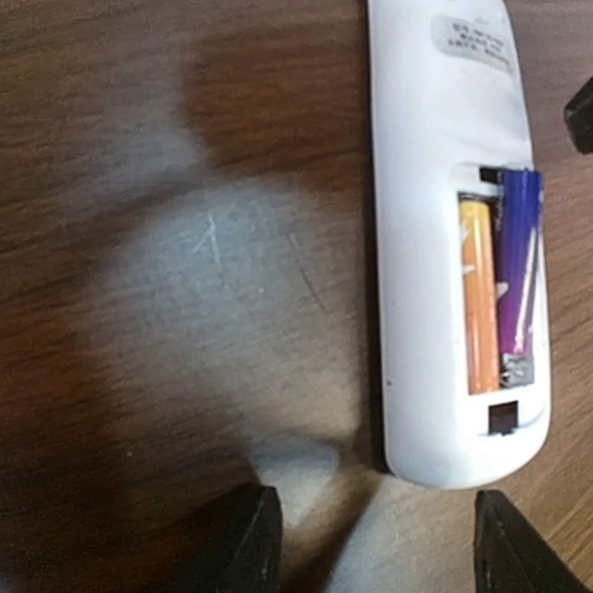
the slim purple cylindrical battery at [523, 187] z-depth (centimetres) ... 11.1
